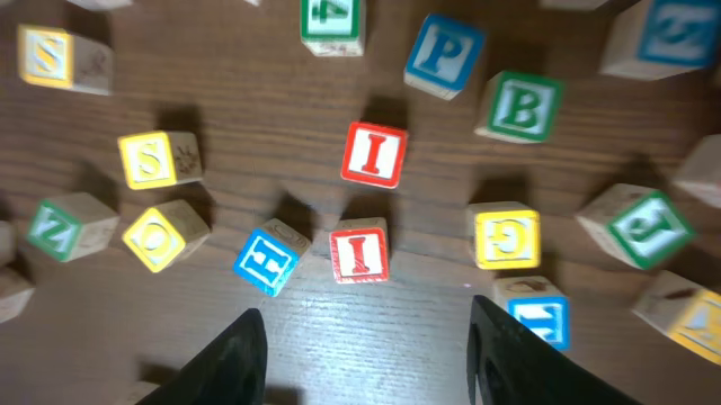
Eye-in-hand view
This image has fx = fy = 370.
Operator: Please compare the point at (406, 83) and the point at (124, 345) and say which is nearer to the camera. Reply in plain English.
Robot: The point at (406, 83) is closest.
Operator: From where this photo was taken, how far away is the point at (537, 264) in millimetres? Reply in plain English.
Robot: It's roughly 217 millimeters from the lens.
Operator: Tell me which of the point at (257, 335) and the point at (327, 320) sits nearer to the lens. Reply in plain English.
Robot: The point at (257, 335) is the nearer one.
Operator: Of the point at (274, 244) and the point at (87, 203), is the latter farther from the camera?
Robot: Yes
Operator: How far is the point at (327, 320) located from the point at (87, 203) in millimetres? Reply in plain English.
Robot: They're about 174 millimeters apart.
